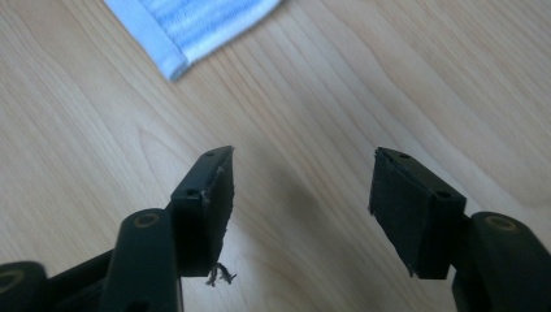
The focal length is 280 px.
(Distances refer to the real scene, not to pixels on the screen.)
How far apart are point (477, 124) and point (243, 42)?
0.400ft

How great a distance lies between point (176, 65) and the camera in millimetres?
139

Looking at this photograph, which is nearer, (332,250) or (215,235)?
(215,235)

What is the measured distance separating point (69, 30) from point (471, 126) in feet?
0.681

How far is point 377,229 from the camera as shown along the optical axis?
0.434 feet

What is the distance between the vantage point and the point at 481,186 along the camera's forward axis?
0.134 metres

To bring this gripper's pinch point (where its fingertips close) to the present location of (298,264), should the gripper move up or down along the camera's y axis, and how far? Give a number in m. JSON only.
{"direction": "down", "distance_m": 0.044}

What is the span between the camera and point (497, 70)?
139 mm

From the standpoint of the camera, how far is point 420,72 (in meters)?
0.139

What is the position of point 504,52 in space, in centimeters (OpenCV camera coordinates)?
(11.5, -5.2, 14.0)

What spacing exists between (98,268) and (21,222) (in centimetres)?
10.9

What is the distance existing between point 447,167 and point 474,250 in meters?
0.085

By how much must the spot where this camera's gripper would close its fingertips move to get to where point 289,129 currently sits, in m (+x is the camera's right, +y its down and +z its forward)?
(-0.002, -0.019, 0.025)

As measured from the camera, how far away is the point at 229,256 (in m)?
0.132

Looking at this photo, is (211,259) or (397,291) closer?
(211,259)

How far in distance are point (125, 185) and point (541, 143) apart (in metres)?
0.202

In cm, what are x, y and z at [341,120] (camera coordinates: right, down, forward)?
(3.2, -1.7, 13.7)

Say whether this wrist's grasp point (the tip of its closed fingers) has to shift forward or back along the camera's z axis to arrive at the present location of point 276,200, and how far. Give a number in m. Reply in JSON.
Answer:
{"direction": "forward", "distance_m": 0.021}

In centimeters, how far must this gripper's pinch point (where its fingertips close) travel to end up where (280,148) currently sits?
2.7

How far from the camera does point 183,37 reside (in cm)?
14.2

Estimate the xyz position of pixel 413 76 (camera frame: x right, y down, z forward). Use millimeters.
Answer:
(69, -39, 139)

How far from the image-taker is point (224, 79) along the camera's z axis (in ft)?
0.459

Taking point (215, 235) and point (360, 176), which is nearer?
point (215, 235)

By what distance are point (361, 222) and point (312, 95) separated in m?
0.065

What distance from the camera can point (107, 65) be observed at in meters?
0.142
